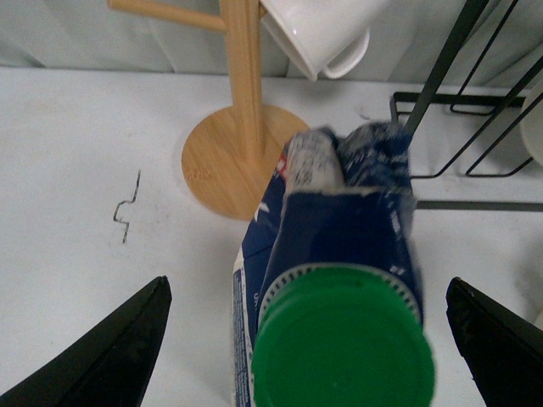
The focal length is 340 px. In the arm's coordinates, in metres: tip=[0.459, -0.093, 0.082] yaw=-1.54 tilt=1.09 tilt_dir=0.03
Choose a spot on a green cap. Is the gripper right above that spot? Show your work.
Green cap: at (344, 343)
Spot straight below the gripper: (301, 280)
Offset right in the image ~ 0.001 m
Offset up in the image ~ -0.026 m
Image right, in the arm's axes = (cos(yaw), sin(yaw)) = (cos(-1.54), sin(-1.54)) = (0.031, -1.000)
Image up, in the arm's axes = (-sin(yaw), cos(yaw)) = (1.000, 0.031)
Move = offset right * image right + offset up * image up = 0.001 * (0.031, -1.000) + (-0.026) * (1.000, 0.031) = (-0.026, -0.002) m
New position = tip + move = (0.459, -0.093) + (-0.026, -0.002) = (0.433, -0.095) m
Distance to move = sqrt((-0.026)**2 + (-0.002)**2) = 0.026 m
Lined up (within 0.02 m)? 0.026 >= 0.02, so no
